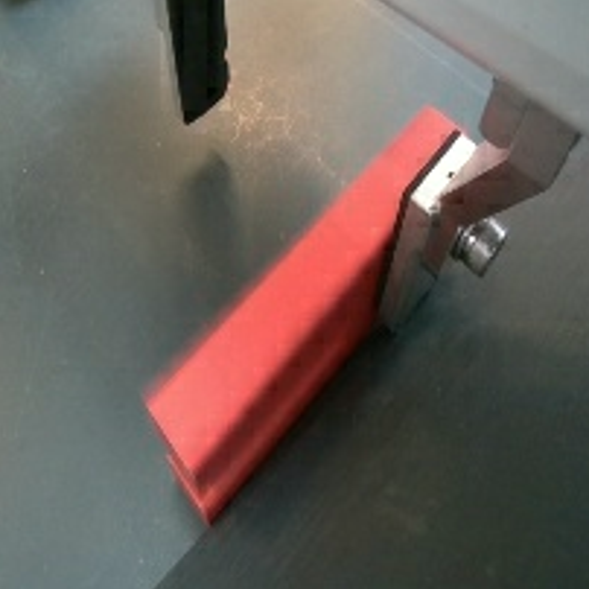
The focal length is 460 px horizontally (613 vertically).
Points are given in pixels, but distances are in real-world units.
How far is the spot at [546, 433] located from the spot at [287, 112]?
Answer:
Estimated: 139 mm.
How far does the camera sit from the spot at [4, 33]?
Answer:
199 mm.
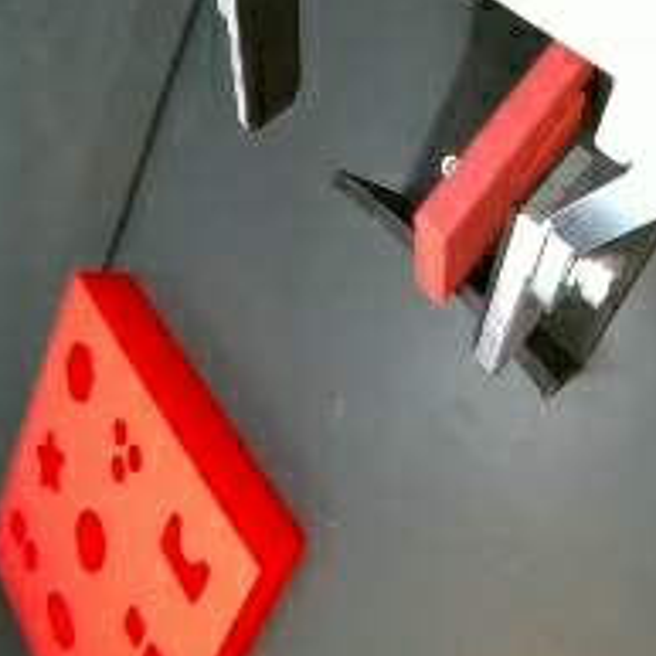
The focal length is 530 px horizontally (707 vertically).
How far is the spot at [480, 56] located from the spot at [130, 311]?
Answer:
Estimated: 290 mm.
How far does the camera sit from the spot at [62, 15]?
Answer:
382 mm.
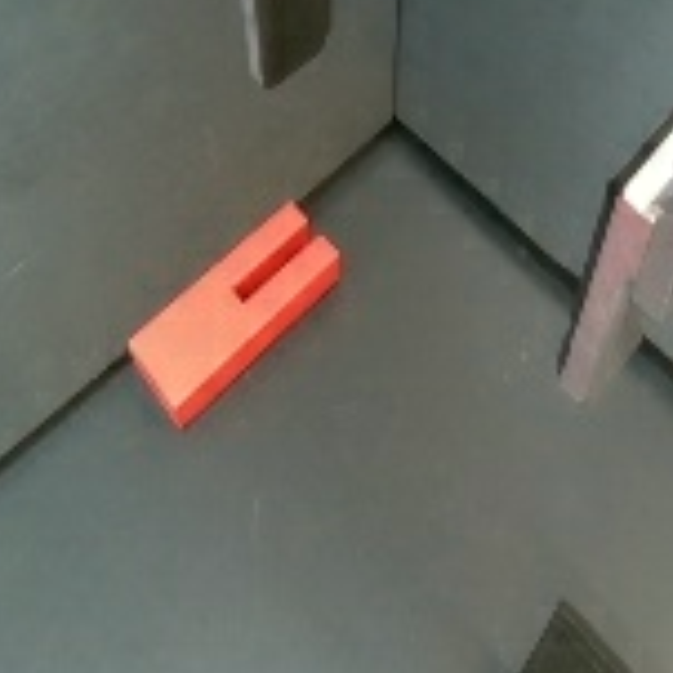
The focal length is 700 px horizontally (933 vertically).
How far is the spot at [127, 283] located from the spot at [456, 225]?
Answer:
Estimated: 173 mm.
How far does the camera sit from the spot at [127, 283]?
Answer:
340 mm.
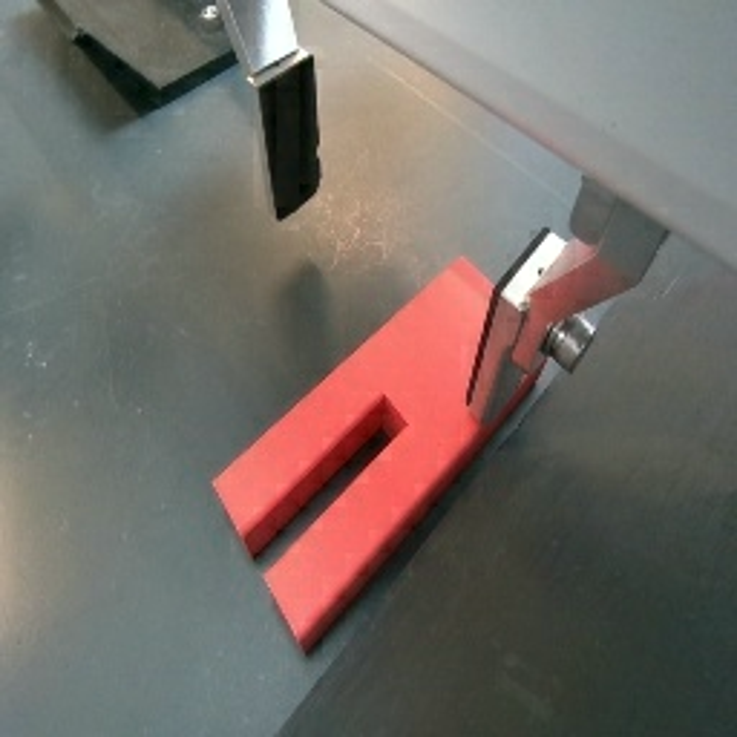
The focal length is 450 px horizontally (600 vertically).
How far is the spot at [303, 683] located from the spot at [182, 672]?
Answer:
Estimated: 31 mm.
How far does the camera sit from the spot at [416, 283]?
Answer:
173 mm.
